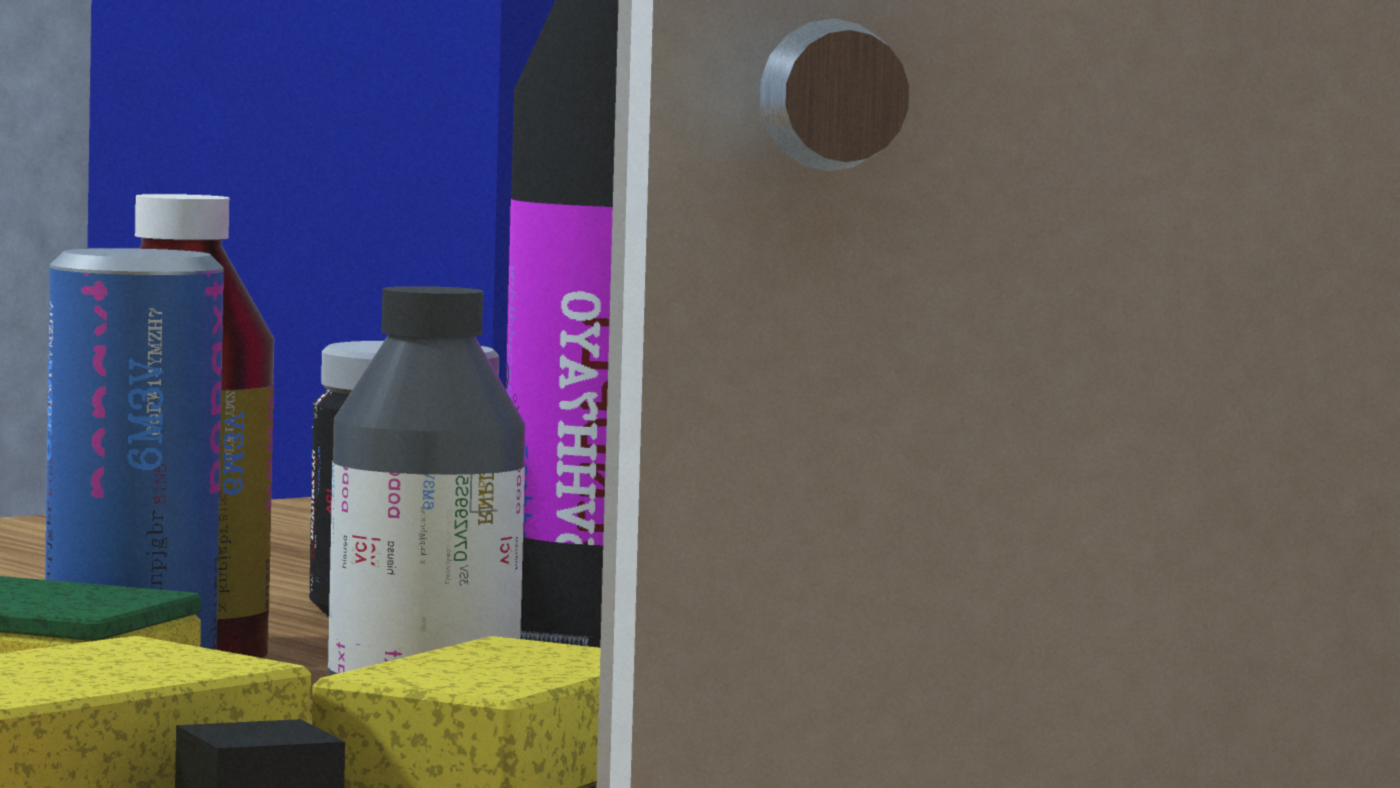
- estimated depth of the can located at (135,422): 121.3 centimeters
- the bottle located at (425,489) distance to camera: 116.6 centimeters
- extra depth of pixel (317,8) over pixel (623,10): 275.5 centimeters
- camera-nearest of pixel (638,738) and pixel (163,449): pixel (638,738)
- pixel (486,644) observed depth: 111.5 centimeters
